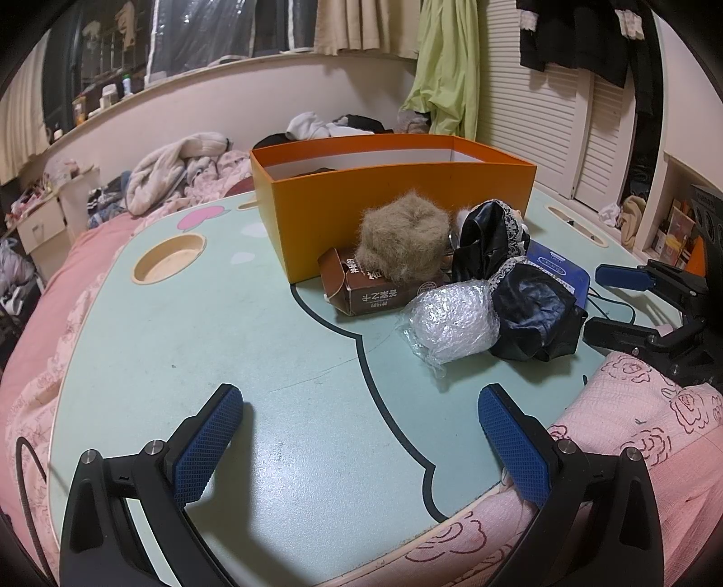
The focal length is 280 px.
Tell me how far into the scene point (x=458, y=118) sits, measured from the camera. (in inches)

Roughly 33.7 inches.

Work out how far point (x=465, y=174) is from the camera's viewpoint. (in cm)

Roughly 16.8 centimetres.

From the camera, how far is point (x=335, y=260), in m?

Roughly 0.154 metres.

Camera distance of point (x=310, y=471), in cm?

Roughly 9.1 centimetres.

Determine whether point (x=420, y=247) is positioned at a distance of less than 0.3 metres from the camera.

Yes.

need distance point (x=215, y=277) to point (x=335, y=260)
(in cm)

Roughly 9.7 centimetres.

